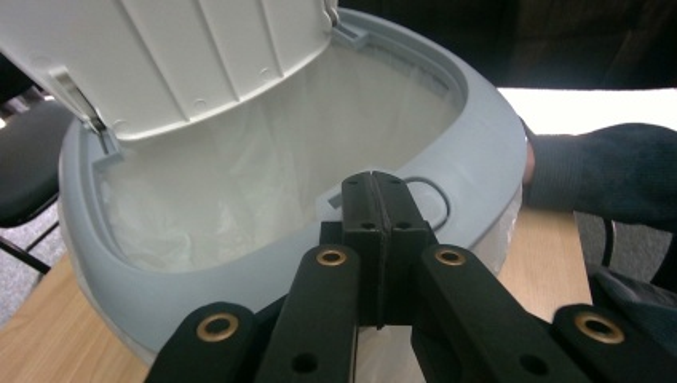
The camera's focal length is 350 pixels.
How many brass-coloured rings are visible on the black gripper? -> Four brass-coloured rings.
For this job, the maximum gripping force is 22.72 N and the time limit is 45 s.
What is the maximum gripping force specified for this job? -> The maximum gripping force is 22.72 N.
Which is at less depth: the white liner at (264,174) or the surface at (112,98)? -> surface at (112,98)
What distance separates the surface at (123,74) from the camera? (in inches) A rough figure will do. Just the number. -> 7
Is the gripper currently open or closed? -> It is closed.
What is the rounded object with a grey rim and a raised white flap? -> It is a waste bin with its lid open.
